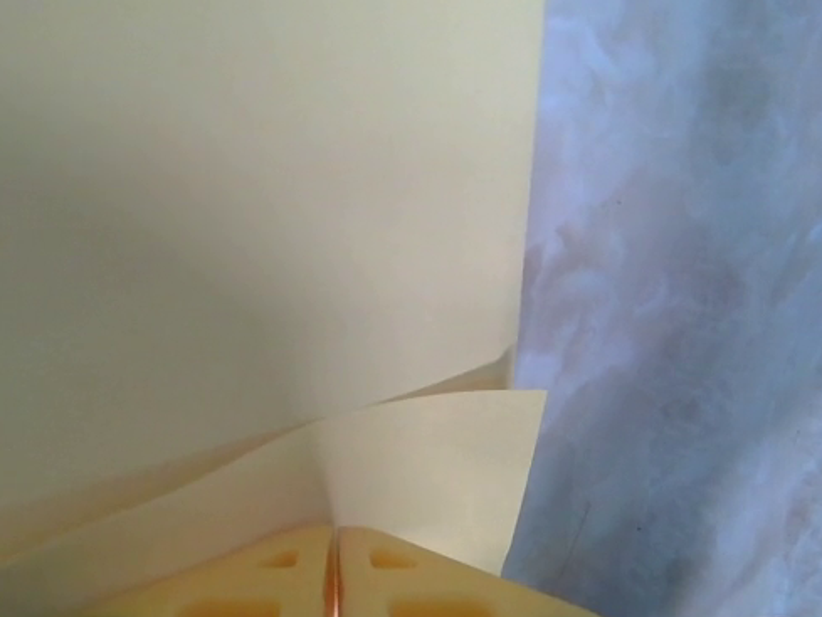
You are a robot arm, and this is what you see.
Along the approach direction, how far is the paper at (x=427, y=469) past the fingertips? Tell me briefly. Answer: 1.5cm forward.
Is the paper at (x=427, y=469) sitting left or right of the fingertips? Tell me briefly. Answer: Right!
